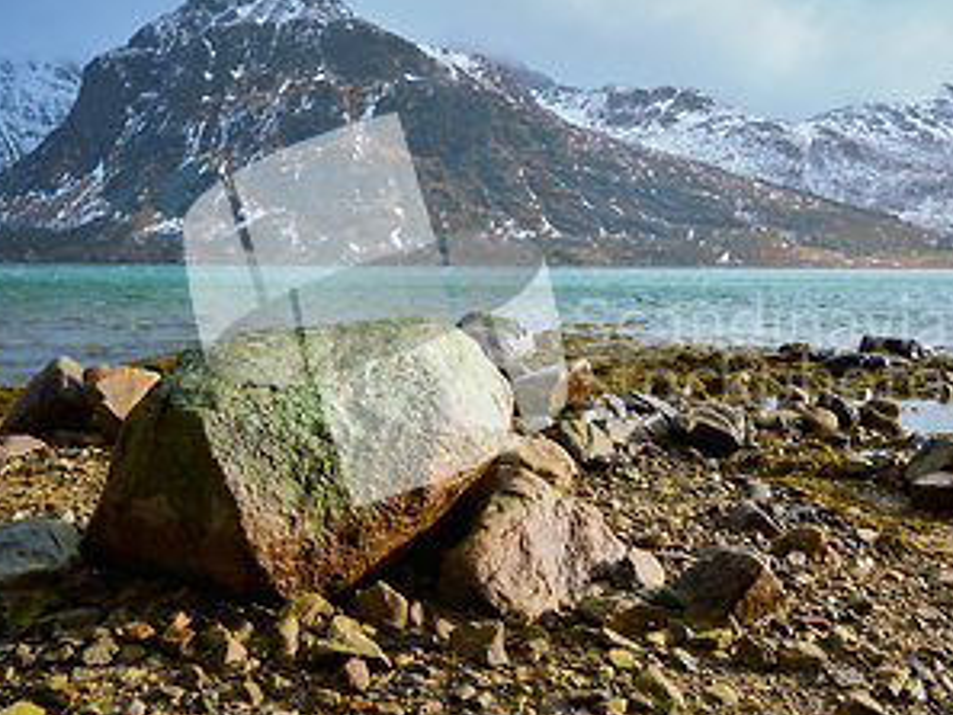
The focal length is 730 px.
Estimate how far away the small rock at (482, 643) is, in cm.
402.3
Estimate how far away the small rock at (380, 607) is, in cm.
419.1
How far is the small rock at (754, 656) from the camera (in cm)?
418.0
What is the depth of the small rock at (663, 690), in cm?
377.1
